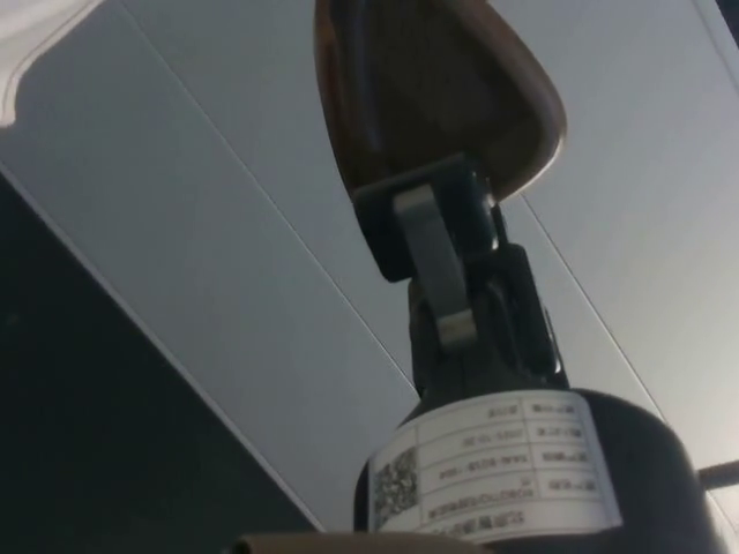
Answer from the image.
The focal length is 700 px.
What is the true 3D distance from the spot at pixel (616, 124) to the spot at pixel (539, 40)?
A) 0.19 m
B) 0.41 m

A

Order the spot at pixel (42, 294) and the spot at pixel (539, 40) by distance to the camera: which is closest?
A) the spot at pixel (539, 40)
B) the spot at pixel (42, 294)

A

Compute the depth of the spot at pixel (709, 83) in camera coordinates.
A) 2.36 m
B) 0.58 m
C) 1.17 m
D) 0.28 m

C

How far is the spot at pixel (616, 124) from where the picture was taken?
A) 0.60 m
B) 1.20 m
C) 2.42 m

B

Estimate the distance between the camera and the spot at pixel (73, 203).
A) 1.36 m
B) 0.78 m

A

depth of the spot at pixel (157, 202)
A) 3.30 m
B) 1.35 m
C) 2.11 m

B

What's the range from the camera to the spot at pixel (342, 344)?
A) 1.43 m
B) 2.20 m
C) 0.94 m
D) 0.61 m

A

